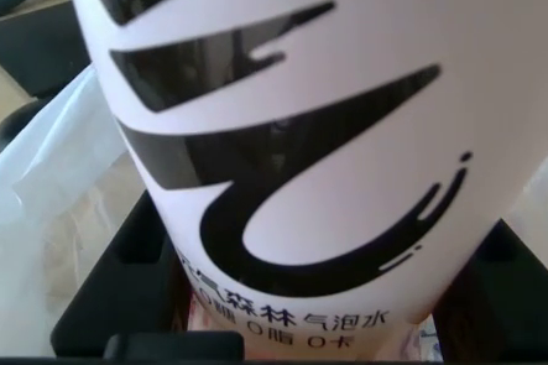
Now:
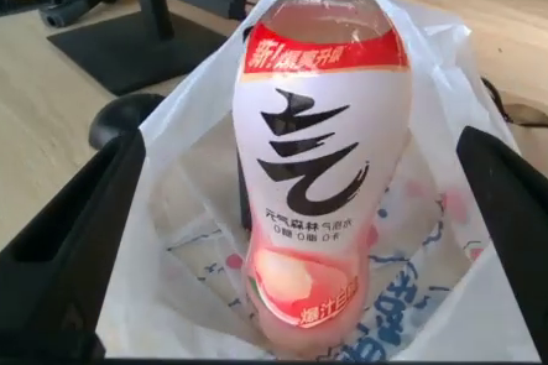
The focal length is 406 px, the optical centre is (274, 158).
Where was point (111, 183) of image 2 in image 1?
on the gripper
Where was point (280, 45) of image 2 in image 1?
out of view
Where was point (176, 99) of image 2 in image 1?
[63, 106]
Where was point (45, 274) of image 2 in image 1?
on the gripper
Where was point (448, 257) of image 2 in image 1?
hidden
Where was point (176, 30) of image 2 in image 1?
hidden
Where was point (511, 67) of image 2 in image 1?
hidden
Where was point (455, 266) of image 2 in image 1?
hidden
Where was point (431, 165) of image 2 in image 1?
hidden
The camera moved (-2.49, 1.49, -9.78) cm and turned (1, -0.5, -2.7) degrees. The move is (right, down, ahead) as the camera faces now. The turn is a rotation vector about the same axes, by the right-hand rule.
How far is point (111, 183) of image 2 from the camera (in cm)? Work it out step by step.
In image 1: it moves with the camera, so can't triangulate
Depth ≈ 9.2 cm
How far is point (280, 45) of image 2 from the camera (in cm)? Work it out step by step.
In image 1: out of view, so can't triangulate
Depth ≈ 12.3 cm
